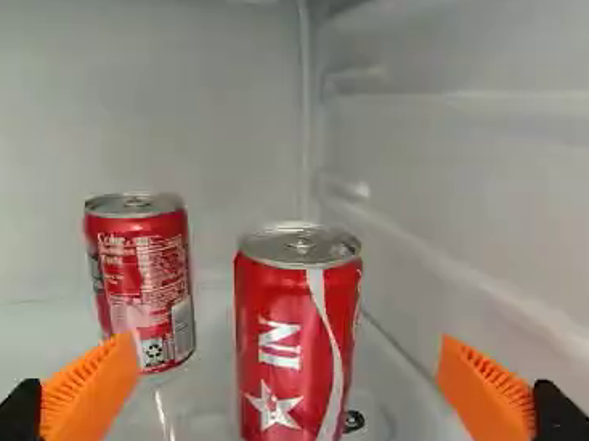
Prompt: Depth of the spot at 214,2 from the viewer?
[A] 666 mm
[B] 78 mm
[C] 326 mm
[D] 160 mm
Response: C

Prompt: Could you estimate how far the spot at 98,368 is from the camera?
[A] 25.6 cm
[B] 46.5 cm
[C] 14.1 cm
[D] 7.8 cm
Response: C

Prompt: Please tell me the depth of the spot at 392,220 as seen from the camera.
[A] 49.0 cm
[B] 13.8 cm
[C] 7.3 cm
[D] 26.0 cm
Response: D

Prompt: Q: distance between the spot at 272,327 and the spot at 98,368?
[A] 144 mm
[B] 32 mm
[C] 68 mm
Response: C

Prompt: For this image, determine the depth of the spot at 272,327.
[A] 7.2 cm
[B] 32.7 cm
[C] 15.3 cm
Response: C

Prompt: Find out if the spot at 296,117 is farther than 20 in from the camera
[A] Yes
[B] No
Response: B

